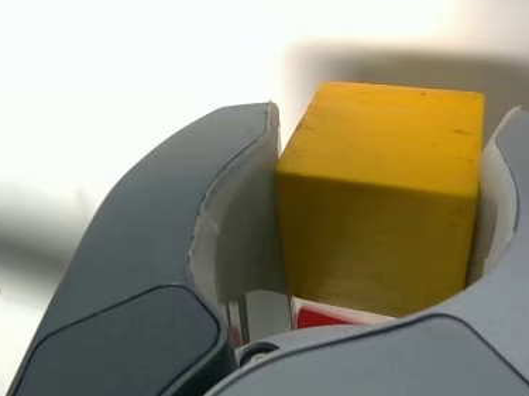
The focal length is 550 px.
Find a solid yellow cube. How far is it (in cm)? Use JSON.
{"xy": [377, 172], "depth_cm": 10.6}
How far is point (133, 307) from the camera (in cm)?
7.3
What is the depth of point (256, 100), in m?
0.202
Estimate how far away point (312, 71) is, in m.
0.188
